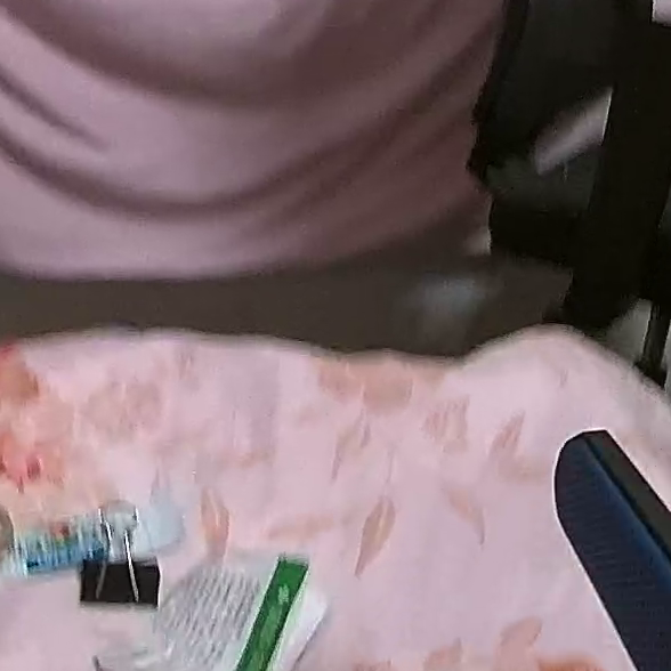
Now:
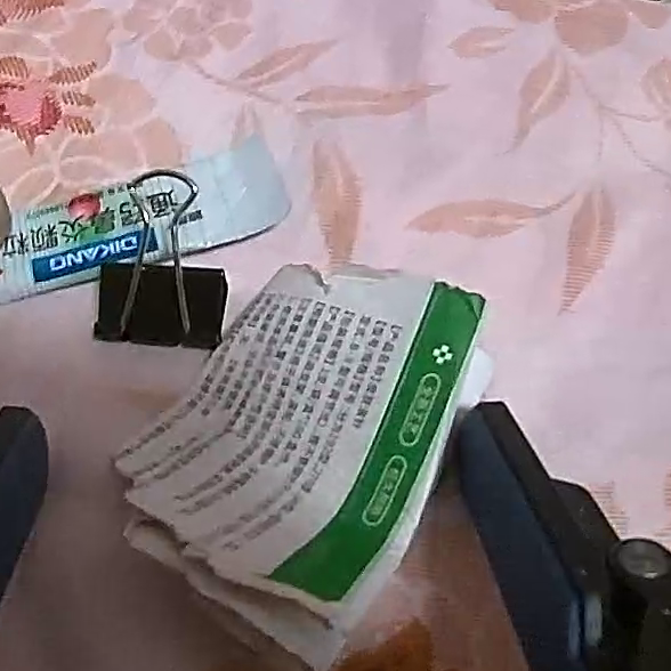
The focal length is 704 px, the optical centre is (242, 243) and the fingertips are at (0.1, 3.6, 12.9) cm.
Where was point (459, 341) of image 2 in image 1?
[294, 586]
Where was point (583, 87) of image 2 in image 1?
[379, 436]
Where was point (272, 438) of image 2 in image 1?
[185, 642]
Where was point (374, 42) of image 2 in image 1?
[242, 420]
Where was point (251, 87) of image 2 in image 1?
[163, 455]
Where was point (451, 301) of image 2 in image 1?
[288, 566]
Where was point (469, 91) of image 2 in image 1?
[302, 448]
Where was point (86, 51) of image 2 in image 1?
[56, 429]
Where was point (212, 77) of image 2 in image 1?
[138, 450]
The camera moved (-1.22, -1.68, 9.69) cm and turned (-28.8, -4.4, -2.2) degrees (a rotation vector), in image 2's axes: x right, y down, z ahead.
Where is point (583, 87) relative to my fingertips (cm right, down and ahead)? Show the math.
In image 1: (379, 436)
Lens distortion: too large to triangulate
Depth ≈ 15.3 cm
Right of the camera ≈ 8.3 cm
Down from the camera ≈ -3.8 cm
From the fingertips = (right, down, depth) − fingertips = (8.3, -3.8, 15.3) − (0.1, 3.6, 12.9) = (8.2, -7.4, 2.4) cm
Between the fingers? no
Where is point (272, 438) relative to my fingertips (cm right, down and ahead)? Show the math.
In image 1: (185, 642)
Lens distortion: too large to triangulate
Depth ≈ 11.7 cm
Right of the camera = (x − centre x) × depth / focal length = (272 − 242) × 11.7 / 704 = 0.5 cm
Down from the camera = (y − centre y) × depth / focal length = (438 − 243) × 11.7 / 704 = 3.2 cm
From the fingertips = (right, down, depth) − fingertips = (0.5, 3.2, 11.7) − (0.1, 3.6, 12.9) = (0.4, -0.4, -1.2) cm
Between the fingers? yes
